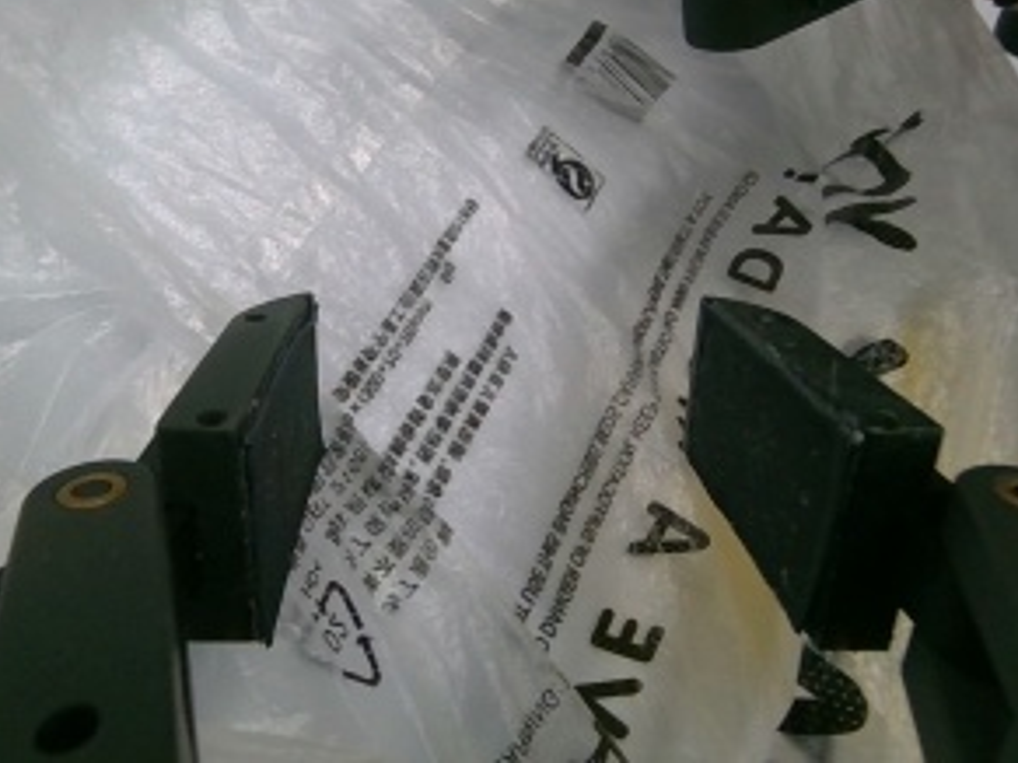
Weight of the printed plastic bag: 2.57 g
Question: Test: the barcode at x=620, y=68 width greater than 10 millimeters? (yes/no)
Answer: Yes.

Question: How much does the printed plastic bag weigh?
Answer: The printed plastic bag weighs 2.57 g.

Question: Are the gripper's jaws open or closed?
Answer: They are open.

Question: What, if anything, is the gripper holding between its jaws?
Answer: The gripper isn't holding anything between its jaws.

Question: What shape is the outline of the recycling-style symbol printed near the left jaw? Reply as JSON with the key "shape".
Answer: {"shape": "triangle"}

